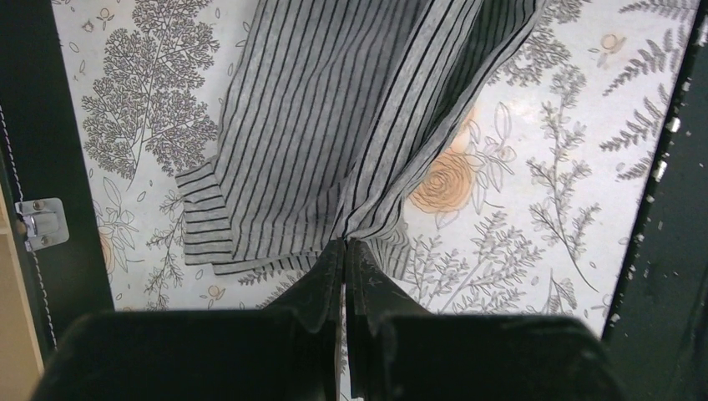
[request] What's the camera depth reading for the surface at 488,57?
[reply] ~6.9 inches
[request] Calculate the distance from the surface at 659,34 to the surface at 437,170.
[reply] ~5.3 inches
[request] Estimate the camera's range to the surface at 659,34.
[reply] ~7.4 inches
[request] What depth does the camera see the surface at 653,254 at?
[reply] ~8.0 inches
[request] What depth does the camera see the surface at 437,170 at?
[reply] ~8.3 inches
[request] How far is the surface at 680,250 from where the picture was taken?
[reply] ~7.9 inches
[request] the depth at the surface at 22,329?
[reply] ~7.9 inches
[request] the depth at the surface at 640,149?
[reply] ~7.8 inches
